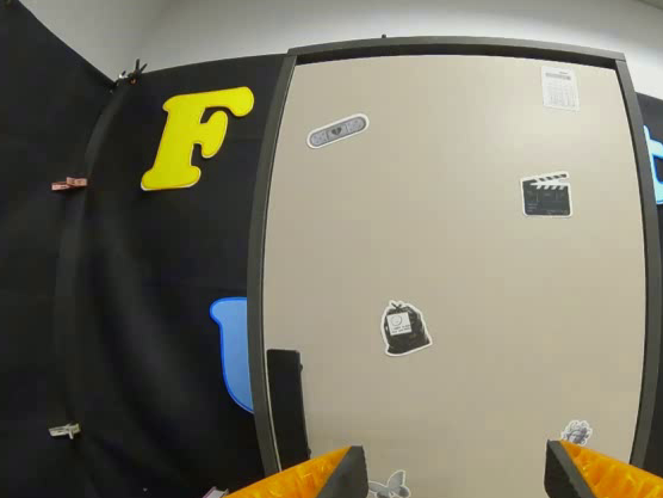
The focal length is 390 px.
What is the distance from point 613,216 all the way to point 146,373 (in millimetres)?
951

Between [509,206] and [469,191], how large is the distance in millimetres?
35

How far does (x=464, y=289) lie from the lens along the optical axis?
28.6 cm

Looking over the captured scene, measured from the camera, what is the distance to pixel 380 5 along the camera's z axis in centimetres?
98.5

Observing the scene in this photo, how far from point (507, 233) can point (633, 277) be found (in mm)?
117

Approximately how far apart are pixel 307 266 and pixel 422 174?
127mm

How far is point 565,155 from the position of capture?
0.908 ft

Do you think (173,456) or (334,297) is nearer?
(334,297)

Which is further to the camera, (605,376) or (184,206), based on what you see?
(184,206)

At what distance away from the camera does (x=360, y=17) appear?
98.2 cm

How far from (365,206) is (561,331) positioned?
196 mm

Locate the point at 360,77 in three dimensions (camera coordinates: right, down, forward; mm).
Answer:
(16, -186, 341)

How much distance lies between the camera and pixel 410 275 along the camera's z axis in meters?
0.30

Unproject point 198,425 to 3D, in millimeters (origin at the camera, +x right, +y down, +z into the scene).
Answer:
(-340, 438, 787)

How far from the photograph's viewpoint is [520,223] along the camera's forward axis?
28.1 cm

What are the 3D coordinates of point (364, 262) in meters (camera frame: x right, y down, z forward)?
(0.026, 0.012, 0.311)

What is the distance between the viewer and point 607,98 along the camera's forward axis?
0.27 meters

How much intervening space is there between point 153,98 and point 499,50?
1004mm

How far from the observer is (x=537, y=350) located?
26.1cm

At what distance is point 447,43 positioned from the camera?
0.31m
